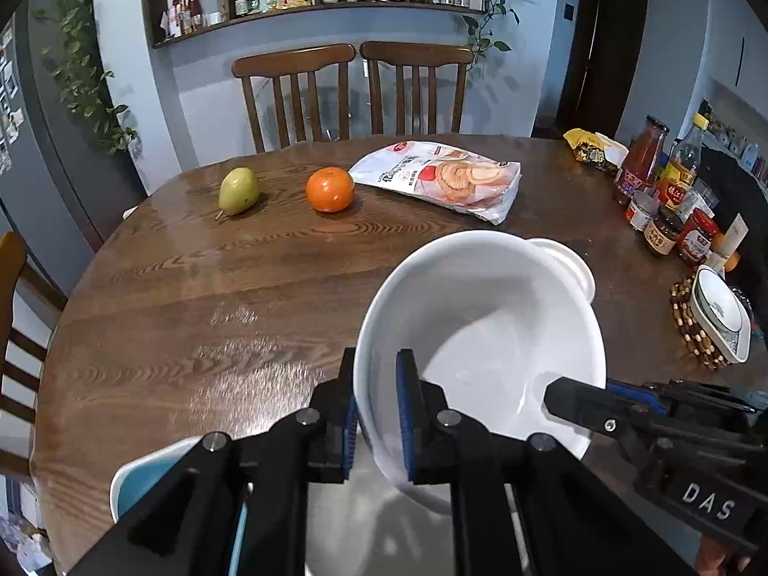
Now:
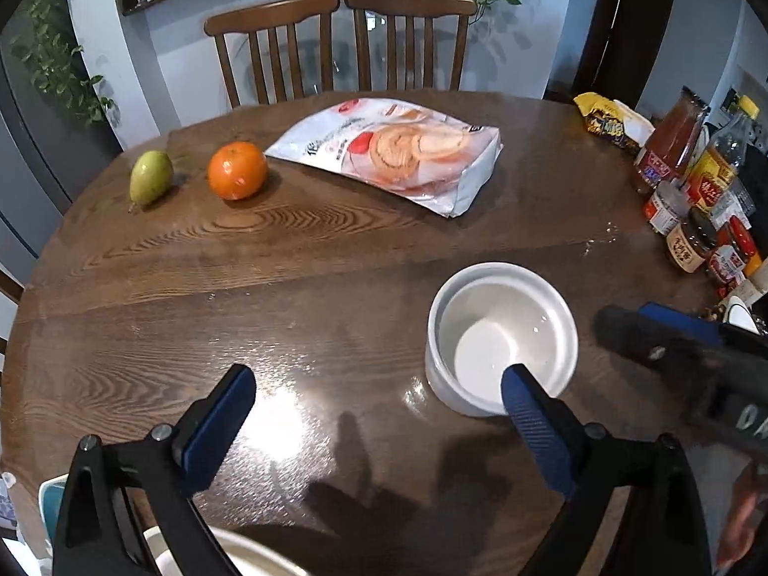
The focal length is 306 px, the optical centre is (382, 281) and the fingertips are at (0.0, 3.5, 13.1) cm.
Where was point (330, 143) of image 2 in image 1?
[402, 173]
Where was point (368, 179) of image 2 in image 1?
[435, 198]
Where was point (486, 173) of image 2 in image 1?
[515, 194]
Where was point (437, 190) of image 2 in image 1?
[488, 204]
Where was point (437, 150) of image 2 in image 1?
[484, 178]
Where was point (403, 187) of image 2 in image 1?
[464, 203]
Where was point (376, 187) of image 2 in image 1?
[442, 204]
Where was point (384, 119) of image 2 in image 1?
[436, 157]
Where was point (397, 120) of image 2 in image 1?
[448, 158]
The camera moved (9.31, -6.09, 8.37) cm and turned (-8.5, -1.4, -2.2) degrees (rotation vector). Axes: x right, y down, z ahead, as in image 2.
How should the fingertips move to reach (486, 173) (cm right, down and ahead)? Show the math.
Match in image 1: (515, 194)
Lens distortion: too large to triangulate
Estimated depth ≈ 25.3 cm
Right of the camera ≈ 9.3 cm
Down from the camera ≈ -9.8 cm
Offset = (right, down, depth) - fingertips = (9.3, -9.8, 25.3) - (0.0, 3.5, 13.1) = (9.3, -13.3, 12.2) cm
Would the fingertips close on that exact spot? no
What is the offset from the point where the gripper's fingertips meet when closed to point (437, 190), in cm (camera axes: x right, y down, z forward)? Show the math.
Match in image 1: (488, 204)
Lens distortion: too large to triangulate
Estimated depth ≈ 23.2 cm
Right of the camera ≈ 4.3 cm
Down from the camera ≈ -7.2 cm
Offset = (right, down, depth) - fingertips = (4.3, -7.2, 23.2) - (0.0, 3.5, 13.1) = (4.3, -10.7, 10.1) cm
Would the fingertips close on that exact spot? no
